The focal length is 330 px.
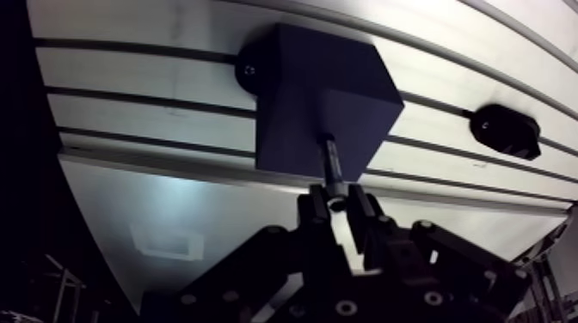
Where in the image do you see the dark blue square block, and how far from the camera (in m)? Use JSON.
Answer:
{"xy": [318, 94], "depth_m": 0.172}

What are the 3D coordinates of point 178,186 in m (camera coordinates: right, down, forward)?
(-0.100, 0.022, 0.327)

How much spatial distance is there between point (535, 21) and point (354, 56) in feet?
0.561

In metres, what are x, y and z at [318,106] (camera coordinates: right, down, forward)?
(0.023, -0.032, 0.178)

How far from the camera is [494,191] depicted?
38.1 centimetres

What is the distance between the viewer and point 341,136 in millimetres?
196

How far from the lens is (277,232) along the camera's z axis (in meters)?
0.129

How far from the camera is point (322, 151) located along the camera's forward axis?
191 millimetres

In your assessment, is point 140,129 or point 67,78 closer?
point 67,78

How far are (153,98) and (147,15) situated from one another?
80mm

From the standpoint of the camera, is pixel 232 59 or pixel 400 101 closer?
pixel 400 101

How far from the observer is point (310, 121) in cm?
18.6

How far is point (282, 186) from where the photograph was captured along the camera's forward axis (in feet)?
1.099

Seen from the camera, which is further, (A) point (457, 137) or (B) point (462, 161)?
(B) point (462, 161)

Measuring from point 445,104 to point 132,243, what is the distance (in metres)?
0.425

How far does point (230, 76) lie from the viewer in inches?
9.58

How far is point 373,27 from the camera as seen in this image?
21.6 centimetres

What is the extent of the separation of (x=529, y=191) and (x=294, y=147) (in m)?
0.410
